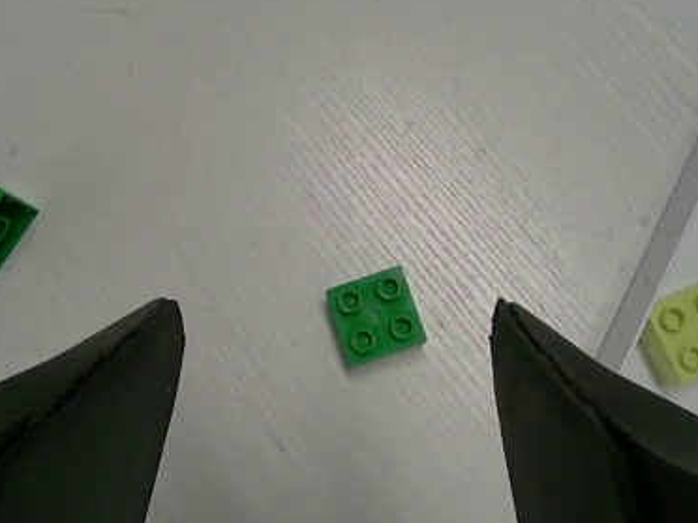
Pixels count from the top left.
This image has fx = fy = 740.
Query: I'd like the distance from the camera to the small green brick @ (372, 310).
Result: 11.2in.
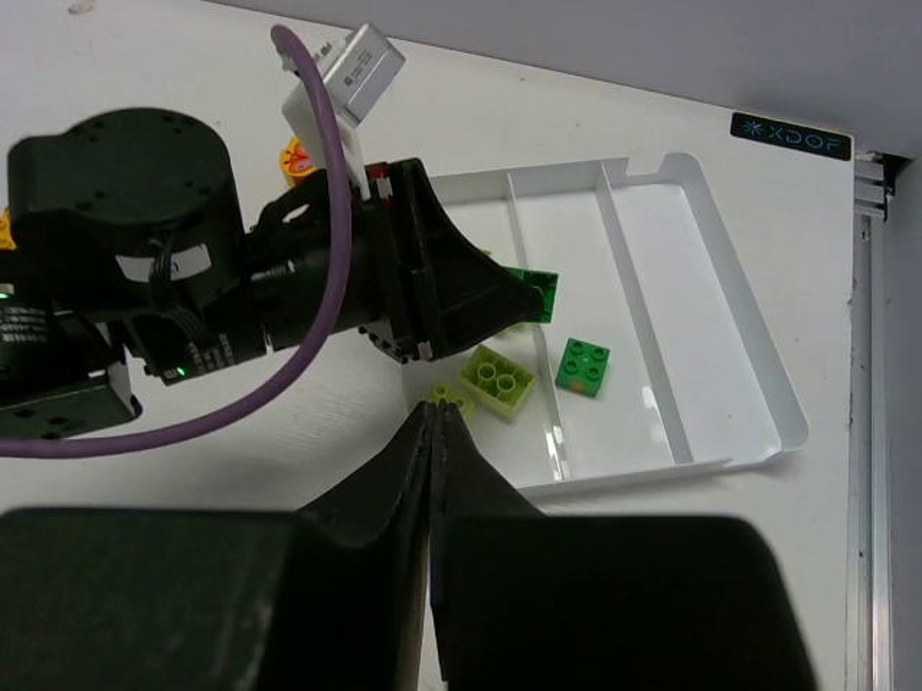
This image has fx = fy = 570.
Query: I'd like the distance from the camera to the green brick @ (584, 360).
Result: 16.0in.
